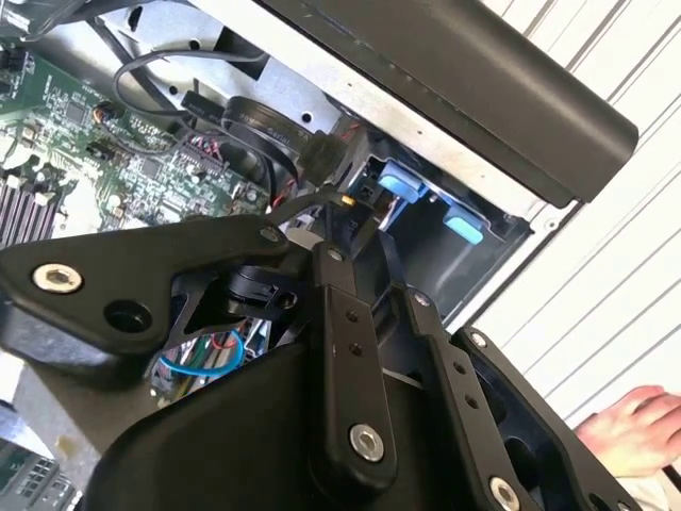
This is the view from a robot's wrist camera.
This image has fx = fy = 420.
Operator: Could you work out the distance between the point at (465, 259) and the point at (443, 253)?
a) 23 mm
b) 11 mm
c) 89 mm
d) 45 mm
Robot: a
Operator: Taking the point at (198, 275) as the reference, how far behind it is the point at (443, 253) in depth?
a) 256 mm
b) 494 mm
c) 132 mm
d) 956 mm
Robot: c
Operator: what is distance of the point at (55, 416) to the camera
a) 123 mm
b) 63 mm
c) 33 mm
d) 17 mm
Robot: b
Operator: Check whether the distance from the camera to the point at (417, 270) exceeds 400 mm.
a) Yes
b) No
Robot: b
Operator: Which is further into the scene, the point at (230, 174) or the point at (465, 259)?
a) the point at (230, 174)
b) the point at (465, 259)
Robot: a
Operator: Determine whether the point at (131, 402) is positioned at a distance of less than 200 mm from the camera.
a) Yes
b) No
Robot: a
